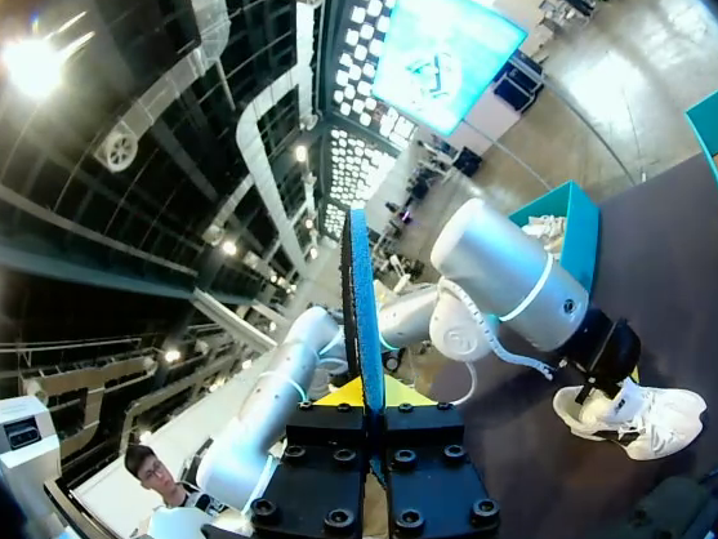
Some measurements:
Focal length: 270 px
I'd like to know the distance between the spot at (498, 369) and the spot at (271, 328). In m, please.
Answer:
7.473
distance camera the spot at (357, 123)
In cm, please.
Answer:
683.0
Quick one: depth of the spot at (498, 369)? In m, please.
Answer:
0.664
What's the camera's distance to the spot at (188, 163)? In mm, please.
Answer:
4290
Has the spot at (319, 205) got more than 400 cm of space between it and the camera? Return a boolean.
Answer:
true
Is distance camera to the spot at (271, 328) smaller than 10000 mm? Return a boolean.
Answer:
true
